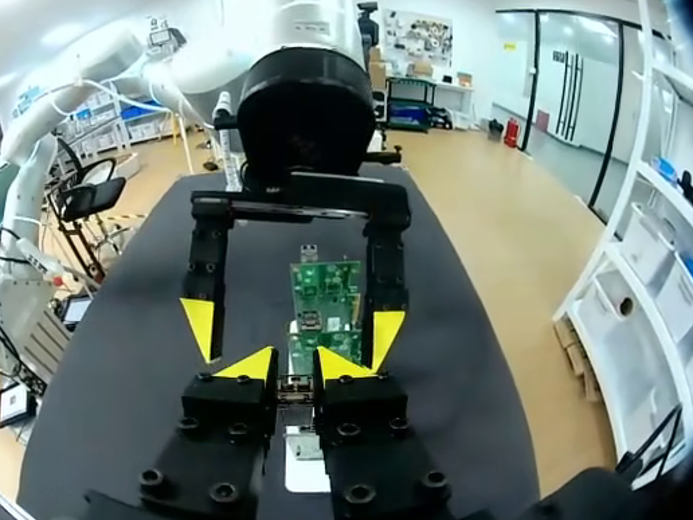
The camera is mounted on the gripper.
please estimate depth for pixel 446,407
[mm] 290 millimetres
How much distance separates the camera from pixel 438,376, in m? 0.322 metres
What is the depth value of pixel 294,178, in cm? 16.2 centimetres
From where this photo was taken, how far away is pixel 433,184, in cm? 231.3 centimetres
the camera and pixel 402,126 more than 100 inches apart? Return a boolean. true
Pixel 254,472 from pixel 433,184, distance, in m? 2.487 metres
